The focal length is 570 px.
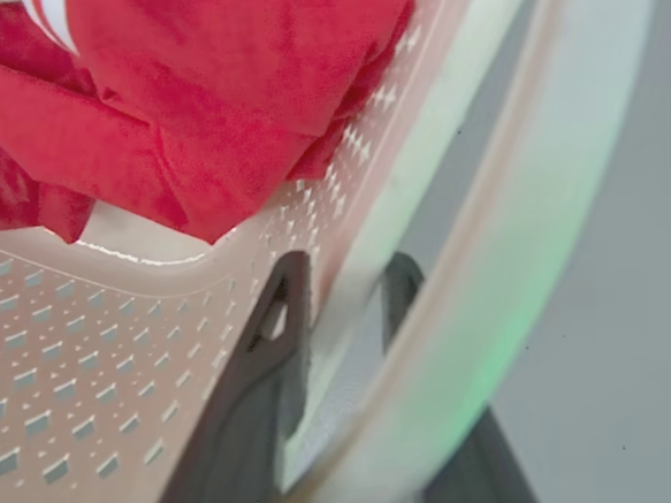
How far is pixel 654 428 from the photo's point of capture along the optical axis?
327 mm

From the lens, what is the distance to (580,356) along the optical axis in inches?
12.59

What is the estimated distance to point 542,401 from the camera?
1.067 feet

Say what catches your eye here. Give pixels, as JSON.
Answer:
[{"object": "white handle", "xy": [567, 115]}]

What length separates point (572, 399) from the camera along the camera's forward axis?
1.066 ft

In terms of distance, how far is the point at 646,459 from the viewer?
13.02 inches
